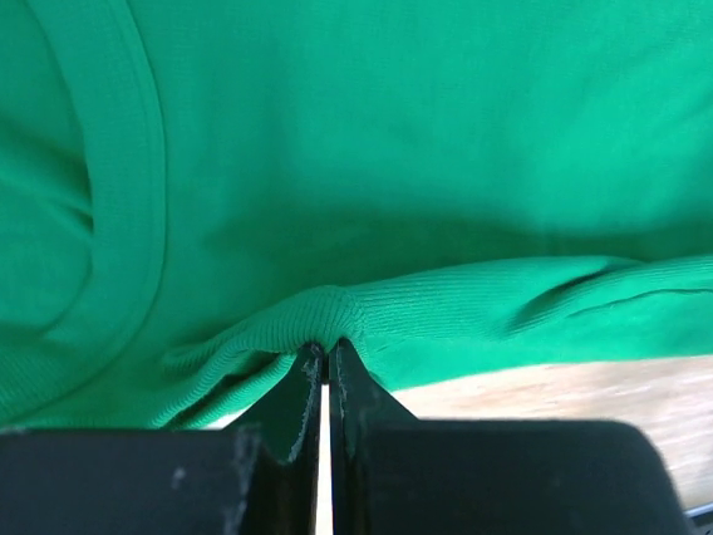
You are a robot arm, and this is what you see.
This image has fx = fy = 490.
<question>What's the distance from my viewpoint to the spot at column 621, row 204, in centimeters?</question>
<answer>The camera is 23.8 cm from the spot at column 621, row 204.</answer>
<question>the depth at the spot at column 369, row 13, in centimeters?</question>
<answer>16.2 cm or so.</answer>
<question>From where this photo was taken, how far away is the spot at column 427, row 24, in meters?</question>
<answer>The camera is 0.170 m from the spot at column 427, row 24.</answer>
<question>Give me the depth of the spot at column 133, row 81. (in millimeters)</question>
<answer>The depth is 144 mm.</answer>
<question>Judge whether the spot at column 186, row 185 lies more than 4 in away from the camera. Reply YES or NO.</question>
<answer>YES</answer>
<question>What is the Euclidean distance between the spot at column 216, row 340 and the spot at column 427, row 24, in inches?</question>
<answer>Best guess: 5.3 in.</answer>
